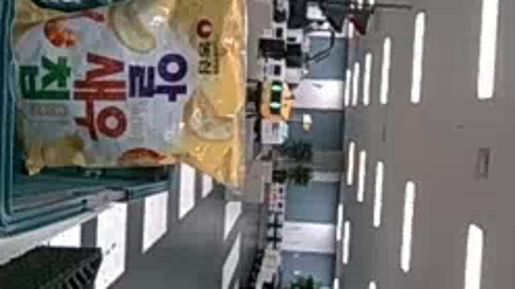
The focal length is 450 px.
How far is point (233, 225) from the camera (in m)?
7.53
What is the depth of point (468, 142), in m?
4.38
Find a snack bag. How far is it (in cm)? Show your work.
Pixel: (131, 82)
Edges: (128, 3), (128, 165)
Size in the image = 165 - 3 = 162 px
Real size ≈ 15.0 cm
Depth = focal length * real size / size in the image = 450 * 15.0 / 162 = 41.7 cm
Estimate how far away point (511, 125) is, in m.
3.51
